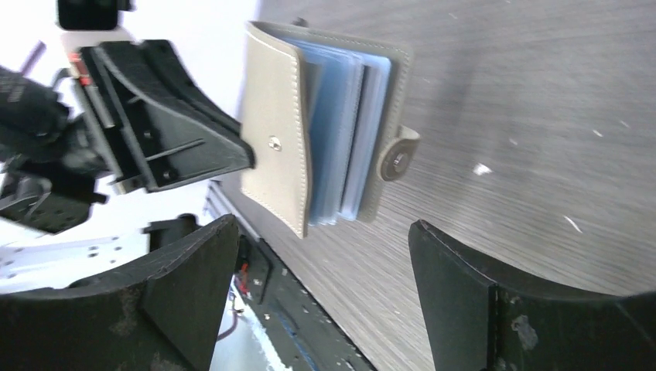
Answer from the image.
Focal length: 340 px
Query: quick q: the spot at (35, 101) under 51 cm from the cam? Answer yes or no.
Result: yes
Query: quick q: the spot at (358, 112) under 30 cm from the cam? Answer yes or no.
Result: yes
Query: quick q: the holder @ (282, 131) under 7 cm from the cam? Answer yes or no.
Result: no
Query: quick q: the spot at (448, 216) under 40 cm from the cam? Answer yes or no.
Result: yes
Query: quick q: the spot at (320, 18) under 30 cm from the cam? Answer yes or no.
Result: no
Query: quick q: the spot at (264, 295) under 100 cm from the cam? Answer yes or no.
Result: yes
